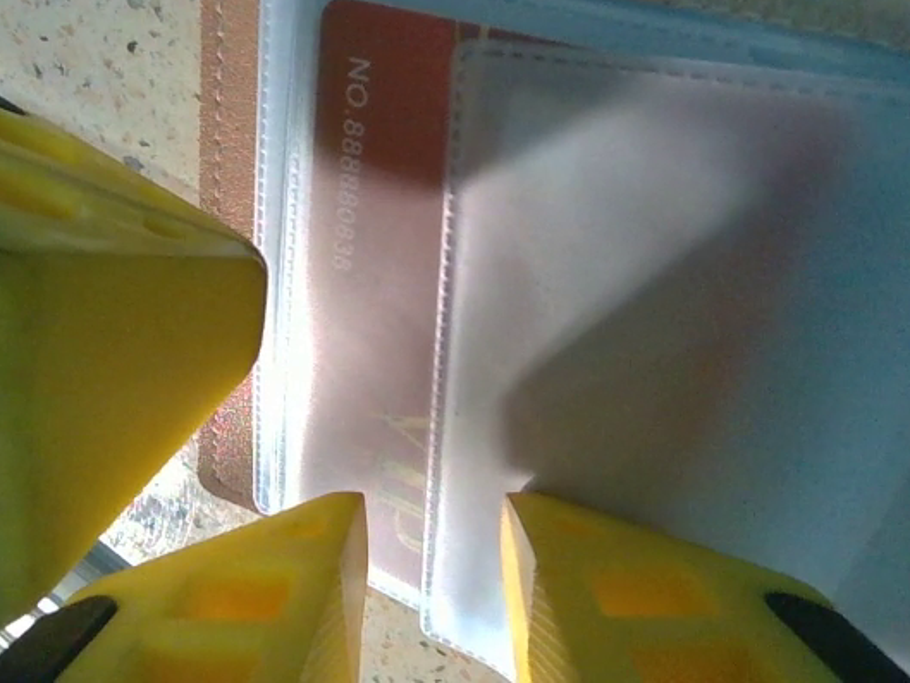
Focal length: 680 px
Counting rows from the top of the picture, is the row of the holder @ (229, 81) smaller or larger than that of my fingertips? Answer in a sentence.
The row number is smaller for the holder @ (229, 81).
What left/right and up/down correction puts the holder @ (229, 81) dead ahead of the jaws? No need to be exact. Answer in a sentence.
For a straight-on approach to the holder @ (229, 81), shift the end effector 1 inch left and 2 inches up.
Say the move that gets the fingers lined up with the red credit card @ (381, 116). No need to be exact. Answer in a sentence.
To face the red credit card @ (381, 116) head-on, the hand should translate 0 inches left and 2 inches up.
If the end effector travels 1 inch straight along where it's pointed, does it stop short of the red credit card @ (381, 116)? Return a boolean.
false
